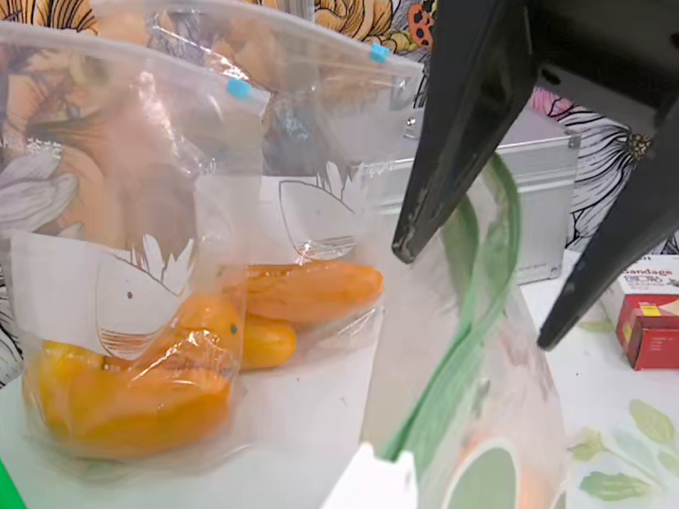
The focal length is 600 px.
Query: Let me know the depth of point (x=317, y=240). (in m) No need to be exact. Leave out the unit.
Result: 0.54
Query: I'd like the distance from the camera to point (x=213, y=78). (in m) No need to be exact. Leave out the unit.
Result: 0.39
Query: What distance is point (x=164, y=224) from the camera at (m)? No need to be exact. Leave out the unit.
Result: 0.43
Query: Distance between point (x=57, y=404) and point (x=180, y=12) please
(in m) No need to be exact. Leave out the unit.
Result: 0.30
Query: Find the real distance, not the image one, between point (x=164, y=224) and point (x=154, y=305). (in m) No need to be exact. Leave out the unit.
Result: 0.05
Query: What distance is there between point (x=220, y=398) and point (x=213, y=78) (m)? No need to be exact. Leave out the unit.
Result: 0.23
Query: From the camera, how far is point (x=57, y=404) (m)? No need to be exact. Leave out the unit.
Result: 0.47
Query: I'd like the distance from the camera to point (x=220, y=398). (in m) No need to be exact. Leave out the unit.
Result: 0.49
